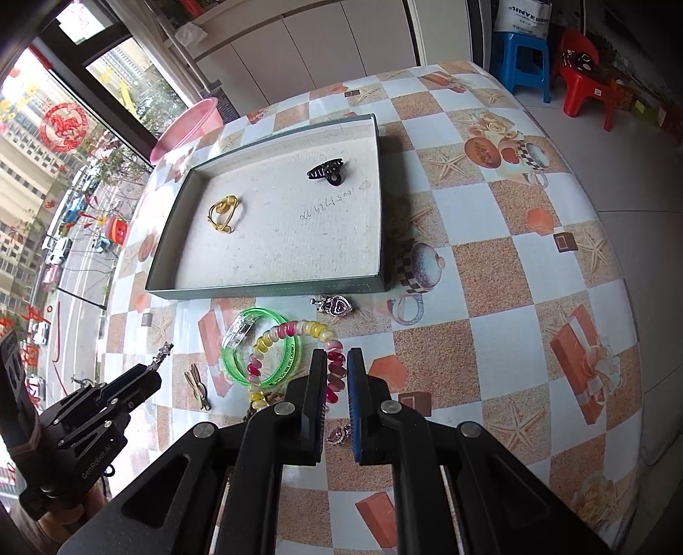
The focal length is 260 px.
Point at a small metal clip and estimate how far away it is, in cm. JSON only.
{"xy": [337, 305], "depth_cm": 22.4}
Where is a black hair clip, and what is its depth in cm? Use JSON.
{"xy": [328, 170], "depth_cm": 26.2}
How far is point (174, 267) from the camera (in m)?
0.315
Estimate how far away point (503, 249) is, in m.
0.197
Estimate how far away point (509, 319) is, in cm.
17.8
